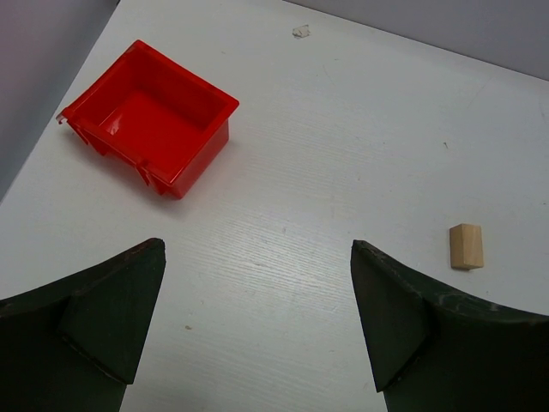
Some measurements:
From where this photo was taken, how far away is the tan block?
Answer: 39.6 cm
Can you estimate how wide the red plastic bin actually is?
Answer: 16.5 cm
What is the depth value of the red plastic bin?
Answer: 43.3 cm
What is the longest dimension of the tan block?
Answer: 5.3 cm
